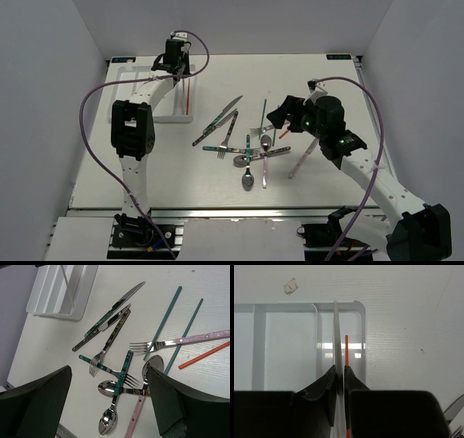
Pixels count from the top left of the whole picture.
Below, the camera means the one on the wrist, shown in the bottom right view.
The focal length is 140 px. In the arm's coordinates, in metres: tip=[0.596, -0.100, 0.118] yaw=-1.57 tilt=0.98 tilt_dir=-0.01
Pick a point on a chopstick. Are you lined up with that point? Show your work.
Chopstick: at (346, 349)
Going straight down, the gripper lands at: (342, 367)
Error right in the picture ≈ 0.008 m
Error up in the picture ≈ 0.031 m
Picture right, in the arm's axes = (cos(yaw), sin(yaw)) = (cos(-1.57), sin(-1.57)) = (0.001, -1.000)
Picture up, in the arm's axes = (-sin(yaw), cos(yaw)) = (1.000, 0.001)
Move = error right × picture right + error up × picture up = 0.008 × (0.001, -1.000) + 0.031 × (1.000, 0.001) = (0.031, -0.008) m
Target = tip + move = (0.596, -0.100) + (0.031, -0.008) = (0.627, -0.108) m
Distance to move = √(0.031² + (-0.008)²) = 0.032 m
Lined up (within 0.02 m)? 0.032 ≥ 0.02, so no
